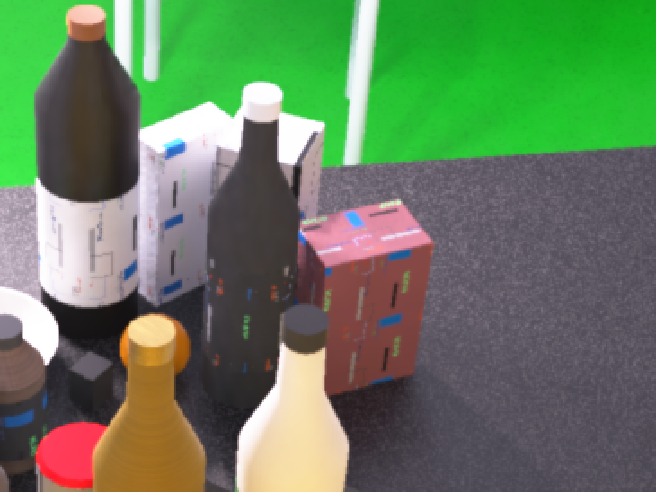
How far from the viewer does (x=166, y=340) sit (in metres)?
1.030

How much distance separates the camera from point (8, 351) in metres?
1.274

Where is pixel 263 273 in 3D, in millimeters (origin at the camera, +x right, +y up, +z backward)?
(-53, -23, -1327)

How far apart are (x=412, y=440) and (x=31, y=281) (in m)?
0.396

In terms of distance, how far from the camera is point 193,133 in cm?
143.3

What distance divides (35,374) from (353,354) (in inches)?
11.18

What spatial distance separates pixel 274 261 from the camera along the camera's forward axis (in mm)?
1323

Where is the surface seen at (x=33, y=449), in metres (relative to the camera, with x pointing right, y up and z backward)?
(-0.240, -0.166, -1.330)

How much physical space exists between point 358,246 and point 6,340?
300mm

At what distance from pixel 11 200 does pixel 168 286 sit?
21.8 centimetres

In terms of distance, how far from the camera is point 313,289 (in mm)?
1375

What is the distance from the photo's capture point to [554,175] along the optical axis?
173.6 cm

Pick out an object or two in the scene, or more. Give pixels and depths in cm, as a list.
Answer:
- box (365, 291): 137.7 cm
- bottle (11, 392): 128.0 cm
- block (90, 381): 137.8 cm

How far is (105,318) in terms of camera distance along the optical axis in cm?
146.0

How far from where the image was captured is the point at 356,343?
1.412 meters
